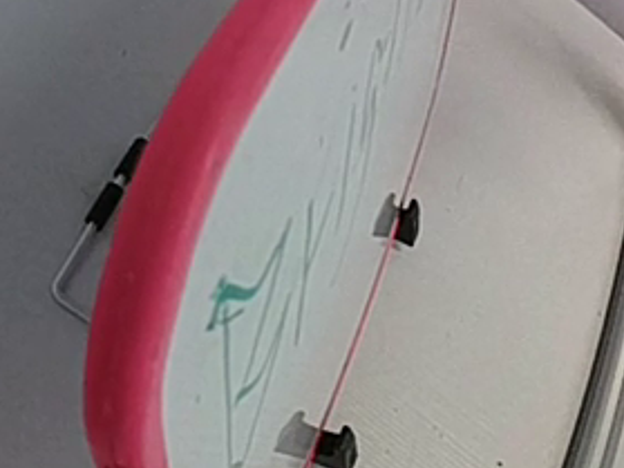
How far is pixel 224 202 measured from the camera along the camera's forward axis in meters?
0.07

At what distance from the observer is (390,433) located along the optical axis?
1.315 ft

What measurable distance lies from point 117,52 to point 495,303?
0.945 ft

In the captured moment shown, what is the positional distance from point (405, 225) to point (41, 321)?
225mm

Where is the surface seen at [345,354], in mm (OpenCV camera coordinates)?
(19, 65, 411)

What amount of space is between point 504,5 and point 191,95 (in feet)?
2.27

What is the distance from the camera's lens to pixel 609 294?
548 millimetres

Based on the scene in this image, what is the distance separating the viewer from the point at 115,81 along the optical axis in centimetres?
43.7

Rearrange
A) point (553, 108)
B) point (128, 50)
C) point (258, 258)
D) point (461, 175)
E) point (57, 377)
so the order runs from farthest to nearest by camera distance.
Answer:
point (553, 108)
point (461, 175)
point (128, 50)
point (57, 377)
point (258, 258)

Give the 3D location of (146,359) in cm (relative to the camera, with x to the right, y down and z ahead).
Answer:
(-1.3, 1.0, 6.1)

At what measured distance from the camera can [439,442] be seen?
0.41 m

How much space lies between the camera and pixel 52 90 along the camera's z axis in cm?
41.2

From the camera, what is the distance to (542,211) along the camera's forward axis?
55.8 cm

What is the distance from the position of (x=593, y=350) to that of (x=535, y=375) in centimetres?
6.6

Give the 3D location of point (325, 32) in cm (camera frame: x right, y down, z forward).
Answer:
(0.2, -2.4, 8.9)

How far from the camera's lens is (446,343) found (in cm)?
45.0

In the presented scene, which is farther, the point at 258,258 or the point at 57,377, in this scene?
the point at 57,377

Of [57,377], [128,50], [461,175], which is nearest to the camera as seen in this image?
[57,377]

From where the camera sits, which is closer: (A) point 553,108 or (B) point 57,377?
(B) point 57,377

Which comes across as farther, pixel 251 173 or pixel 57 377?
pixel 57 377

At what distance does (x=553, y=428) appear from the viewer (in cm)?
45.7

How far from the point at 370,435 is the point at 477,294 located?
0.434 feet

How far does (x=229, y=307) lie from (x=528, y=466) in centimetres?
40.0
